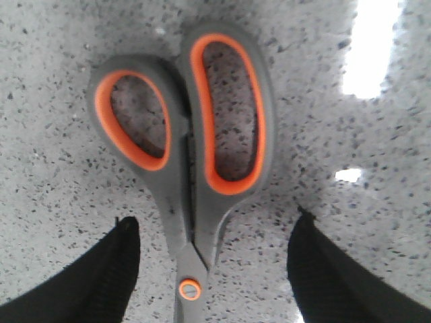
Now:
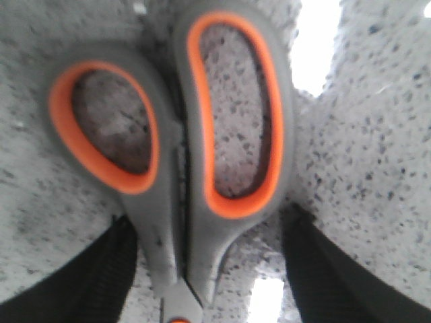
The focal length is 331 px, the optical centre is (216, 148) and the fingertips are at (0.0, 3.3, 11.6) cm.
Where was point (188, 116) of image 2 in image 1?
[192, 111]
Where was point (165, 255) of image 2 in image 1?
[176, 222]
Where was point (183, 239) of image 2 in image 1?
[192, 211]
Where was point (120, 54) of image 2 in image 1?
[143, 64]
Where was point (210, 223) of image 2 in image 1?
[210, 197]
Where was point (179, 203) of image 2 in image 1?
[189, 182]
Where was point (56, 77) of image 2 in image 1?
[99, 81]
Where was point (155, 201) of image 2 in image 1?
[168, 178]
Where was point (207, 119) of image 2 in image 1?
[207, 114]
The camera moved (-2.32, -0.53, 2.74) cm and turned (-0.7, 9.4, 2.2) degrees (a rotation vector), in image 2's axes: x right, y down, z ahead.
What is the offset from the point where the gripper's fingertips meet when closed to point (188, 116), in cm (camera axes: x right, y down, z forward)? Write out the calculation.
In image 1: (192, 111)
Lens distortion: small
Without the rotation = (192, 111) rotated by (0.7, -9.4, -2.2) degrees = (135, 108)
Parallax in x = 135 − 188 = -53 px
Pixels from centre = 135 − 216 = -81 px
Depth = (focal length × move right − pixels from centre × move ahead) / parallax = (331 × (-2.32) − (-81) × 2.74) / (-53) = (-767.92 − (-221.94)) / (-53) = -545.98 / (-53) = 10.3 cm
Right of the camera = (x − centre x) × depth / focal length = (188 − 216) × 10.3 / 331 = -0.9 cm
Down from the camera = (y − centre y) × depth / focal length = (116 − 148) × 10.3 / 331 = -1.0 cm
Offset = (right, down, depth) − fingertips = (-0.9, -1.0, 10.3) − (0.0, 3.3, 11.6) = (-0.9, -4.3, -1.3) cm
Between the fingers? no
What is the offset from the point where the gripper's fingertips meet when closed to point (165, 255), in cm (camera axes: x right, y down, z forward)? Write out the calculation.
In image 1: (176, 222)
Lens distortion: small
Without the rotation = (176, 222) rotated by (0.7, -9.4, -2.2) degrees = (122, 223)
Parallax in x = 122 − 165 = -43 px
Pixels from centre = 122 − 216 = -94 px
Depth = (focal length × move right − pixels from centre × move ahead) / parallax = (331 × (-2.32) − (-94) × 2.74) / (-43) = (-767.92 − (-257.56)) / (-43) = -510.36 / (-43) = 11.9 cm
Right of the camera = (x − centre x) × depth / focal length = (165 − 216) × 11.9 / 331 = -1.8 cm
Down from the camera = (y − centre y) × depth / focal length = (255 − 148) × 11.9 / 331 = 3.8 cm
Offset = (right, down, depth) − fingertips = (-1.8, 3.8, 11.9) − (0.0, 3.3, 11.6) = (-1.8, 0.5, 0.3) cm
Between the fingers? yes
